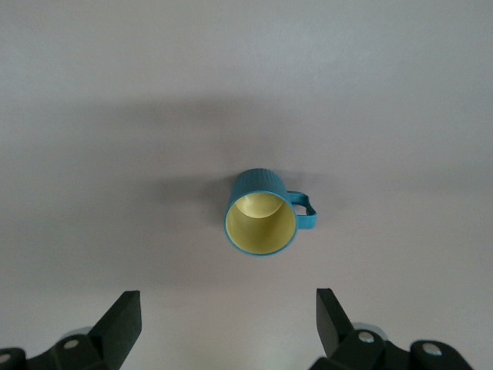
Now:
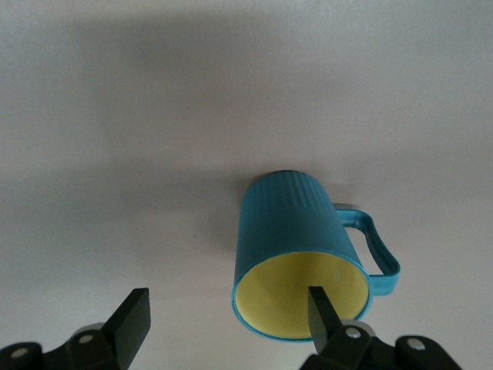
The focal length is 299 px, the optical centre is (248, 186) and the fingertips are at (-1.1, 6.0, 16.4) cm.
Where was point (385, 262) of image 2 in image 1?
[309, 212]
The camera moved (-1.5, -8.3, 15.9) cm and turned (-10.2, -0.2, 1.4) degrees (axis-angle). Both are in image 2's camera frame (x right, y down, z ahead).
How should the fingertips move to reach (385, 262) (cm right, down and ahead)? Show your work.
Match in image 1: (309, 212)
Lens distortion: small
With the camera's turn undone = (309, 212) rotated by (10.2, 0.2, -1.4) degrees = (310, 157)
Shift in y = 157 - 262 = -105 px
Pixels from centre = 157 - 186 = -29 px
Depth = (focal length × move down - pixels from centre × move ahead) / shift = (299 × (-8.3) - (-29) × 15.9) / (-105) = (-2481.7 - (-461.1)) / (-105) = -2020.6 / (-105) = 19.2 cm
Right of the camera = (x - centre x) × depth / focal length = (385 - 248) × 19.2 / 299 = 8.8 cm
Down from the camera = (y - centre y) × depth / focal length = (262 - 186) × 19.2 / 299 = 4.9 cm
Offset = (right, down, depth) - fingertips = (8.8, 4.9, 19.2) - (-1.1, 6.0, 16.4) = (9.9, -1.1, 2.8) cm
Between the fingers? no
